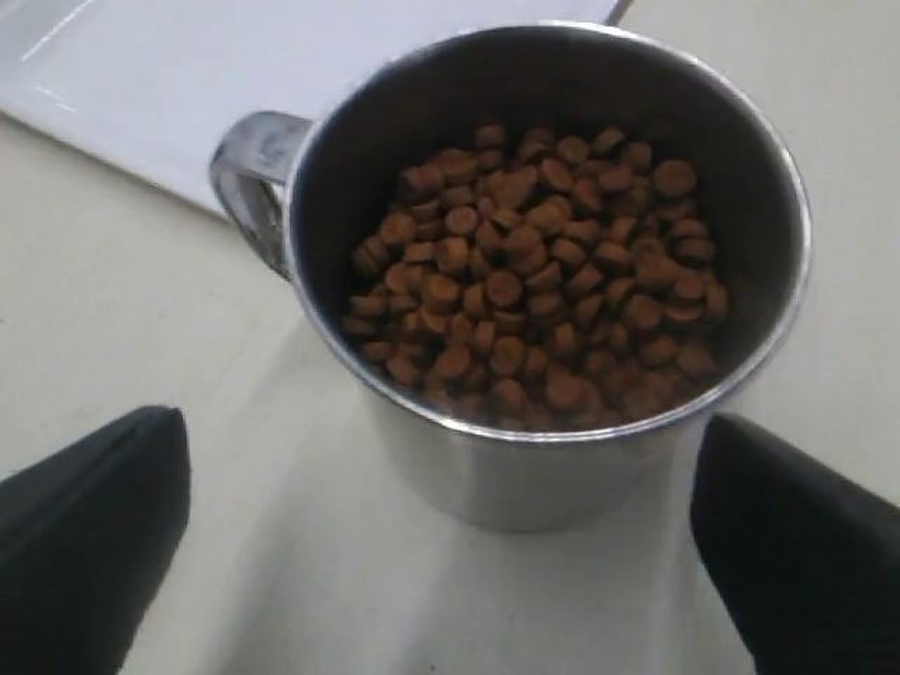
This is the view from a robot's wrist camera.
What's the minimum gripper opening that fits around the mug? Looks like 0.085 m.
